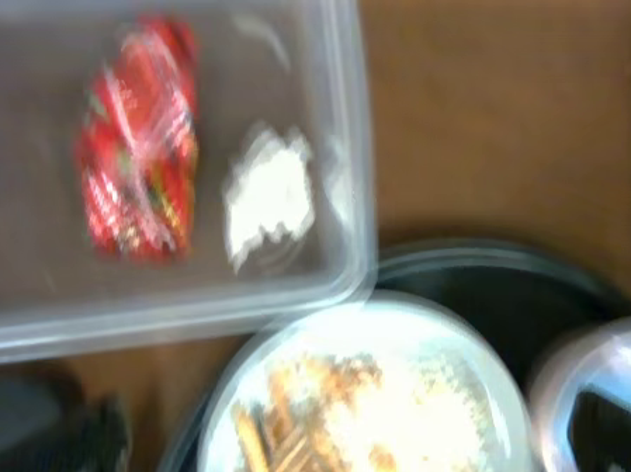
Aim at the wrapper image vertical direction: up
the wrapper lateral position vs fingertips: left: 4.5 inches
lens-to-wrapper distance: 9.6 inches
